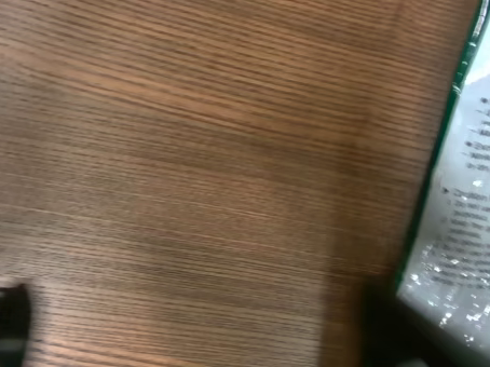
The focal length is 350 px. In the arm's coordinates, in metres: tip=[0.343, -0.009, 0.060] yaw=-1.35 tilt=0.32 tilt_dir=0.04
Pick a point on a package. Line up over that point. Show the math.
Package: at (475, 274)
Going straight down, the gripper lands at: (194, 223)
Gap right in the image: about 0.147 m
Gap up in the image: about -0.030 m
Image right, in the arm's axes = (cos(yaw), sin(yaw)) = (cos(-1.35), sin(-1.35)) = (0.219, -0.976)
Image up, in the arm's axes = (-sin(yaw), cos(yaw)) = (0.976, 0.219)
Move = gap right * image right + gap up * image up = 0.147 * (0.219, -0.976) + (-0.030) * (0.976, 0.219) = (0.003, -0.150) m
Target = tip + move = (0.343, -0.009) + (0.003, -0.150) = (0.346, -0.159) m
Length of the move = sqrt(0.003^2 + (-0.150)^2) = 0.150 m
Lined up already (within 0.02 m)? 0.150 >= 0.02, so no
